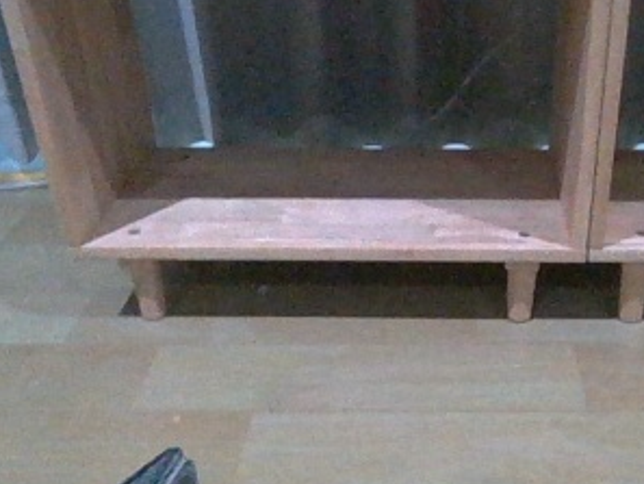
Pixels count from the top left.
What's the camera's distance to the pale plank floor at (486, 428) in millimetres?
Answer: 893 mm
Based on this photo, what's the distance between the spot at (313, 359) and the pale plank floor at (486, 428) in millimetres?
Answer: 235 mm
Along the viewing direction, how far away is the spot at (226, 344) in millimetres?
Answer: 1069 mm
At what distance from the camera does the spot at (313, 359) appear in millimetres?
Answer: 1030 mm
Which of the spot at (326, 37) or the spot at (315, 361) is the shorter distance from the camera?
Answer: the spot at (315, 361)
How far is the spot at (642, 354) from where the picture was taken in millimetres?
Answer: 982 mm
Check whether the distance from the camera to the spot at (94, 70) is below 500 mm. (Y/N)
Answer: N
Guess how far the spot at (348, 218) is from the lens. [millimetres]
Answer: 1096 mm
